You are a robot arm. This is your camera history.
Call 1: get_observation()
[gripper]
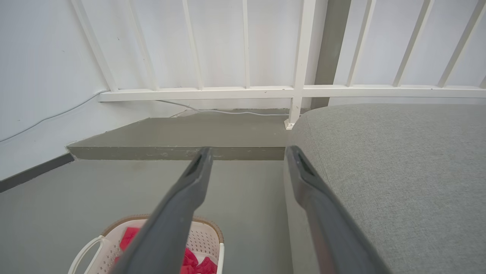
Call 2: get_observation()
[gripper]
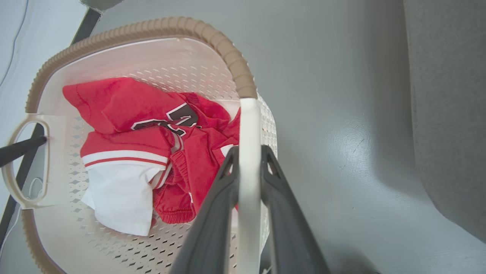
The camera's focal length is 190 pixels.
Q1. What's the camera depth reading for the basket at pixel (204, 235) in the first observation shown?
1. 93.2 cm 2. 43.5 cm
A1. 2.

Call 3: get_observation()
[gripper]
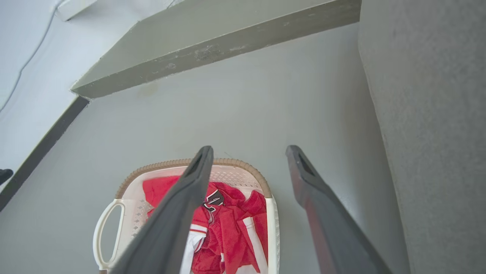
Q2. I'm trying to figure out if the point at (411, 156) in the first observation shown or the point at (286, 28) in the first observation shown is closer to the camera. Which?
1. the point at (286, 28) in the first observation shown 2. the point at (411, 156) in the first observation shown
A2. 2.

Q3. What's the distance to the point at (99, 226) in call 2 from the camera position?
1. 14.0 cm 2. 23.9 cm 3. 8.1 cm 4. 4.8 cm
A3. 2.

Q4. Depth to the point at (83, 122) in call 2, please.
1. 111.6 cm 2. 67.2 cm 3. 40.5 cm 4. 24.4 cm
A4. 4.

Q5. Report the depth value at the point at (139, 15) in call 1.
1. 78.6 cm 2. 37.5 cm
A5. 1.

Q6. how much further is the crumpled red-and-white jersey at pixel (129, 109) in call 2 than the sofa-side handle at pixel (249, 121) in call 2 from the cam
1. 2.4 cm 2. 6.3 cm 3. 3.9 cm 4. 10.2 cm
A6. 4.

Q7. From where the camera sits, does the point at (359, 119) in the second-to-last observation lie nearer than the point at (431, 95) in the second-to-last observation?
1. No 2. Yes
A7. 1.

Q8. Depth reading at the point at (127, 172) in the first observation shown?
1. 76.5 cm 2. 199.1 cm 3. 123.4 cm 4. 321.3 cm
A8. 1.

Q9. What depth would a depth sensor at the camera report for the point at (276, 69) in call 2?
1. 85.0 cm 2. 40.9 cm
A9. 2.

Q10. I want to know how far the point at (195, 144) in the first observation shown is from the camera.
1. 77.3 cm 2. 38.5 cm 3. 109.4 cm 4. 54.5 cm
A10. 1.

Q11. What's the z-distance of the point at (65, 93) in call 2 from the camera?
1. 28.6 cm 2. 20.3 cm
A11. 2.

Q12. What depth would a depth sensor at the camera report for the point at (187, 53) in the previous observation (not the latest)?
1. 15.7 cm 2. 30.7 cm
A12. 1.

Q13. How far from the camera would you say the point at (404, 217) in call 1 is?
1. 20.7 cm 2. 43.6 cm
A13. 1.

